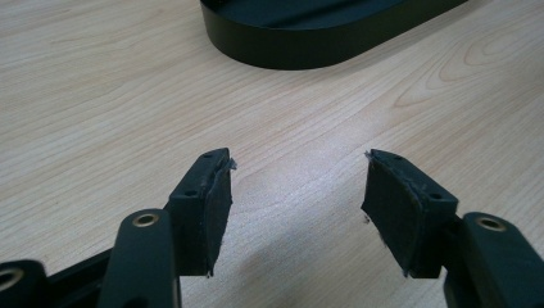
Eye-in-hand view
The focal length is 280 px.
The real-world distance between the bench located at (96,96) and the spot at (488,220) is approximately 22.0 centimetres.
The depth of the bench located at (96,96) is 19.1 centimetres.
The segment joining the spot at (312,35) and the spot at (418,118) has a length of 8.6 centimetres.
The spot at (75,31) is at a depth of 24.7 centimetres.
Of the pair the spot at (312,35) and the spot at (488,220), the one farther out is the spot at (312,35).
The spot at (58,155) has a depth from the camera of 16.0 centimetres.
